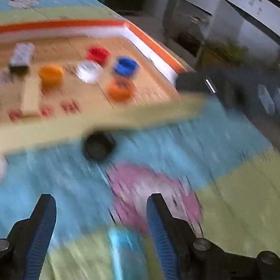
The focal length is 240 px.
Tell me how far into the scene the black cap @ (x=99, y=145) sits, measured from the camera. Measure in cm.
19.7 cm
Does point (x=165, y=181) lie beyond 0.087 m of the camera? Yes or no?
yes
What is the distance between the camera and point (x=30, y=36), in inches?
12.3 in
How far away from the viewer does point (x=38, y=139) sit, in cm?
18.3 cm
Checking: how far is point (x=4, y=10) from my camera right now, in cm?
40.8 cm
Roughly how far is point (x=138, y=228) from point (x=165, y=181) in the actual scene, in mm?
53 mm
